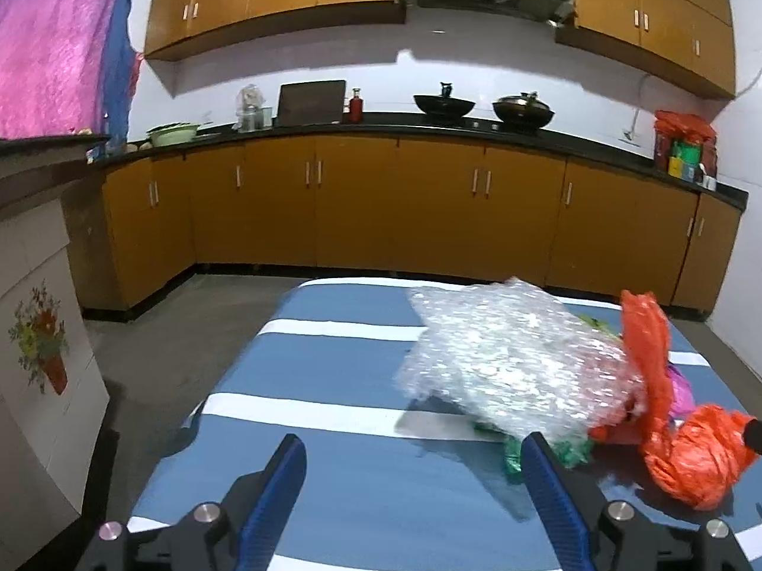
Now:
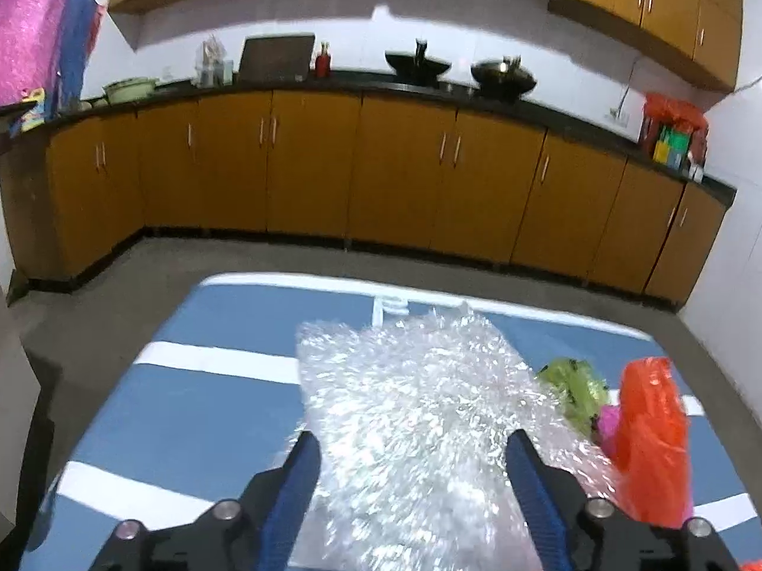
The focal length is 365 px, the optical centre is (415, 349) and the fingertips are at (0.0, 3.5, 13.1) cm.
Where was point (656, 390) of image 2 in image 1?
[650, 320]
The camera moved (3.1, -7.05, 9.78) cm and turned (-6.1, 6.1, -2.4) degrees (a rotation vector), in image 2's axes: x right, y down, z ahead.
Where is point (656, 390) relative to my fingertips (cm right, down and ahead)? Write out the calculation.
In image 1: (650, 320)
Lens distortion: too large to triangulate
Estimated depth ≈ 14.2 cm
Right of the camera ≈ 11.2 cm
Down from the camera ≈ 1.9 cm
From the fingertips = (right, down, depth) − fingertips = (11.2, 1.9, 14.2) − (0.0, 3.5, 13.1) = (11.2, -1.6, 1.1) cm
If I closed now, would that point be between the fingertips? no
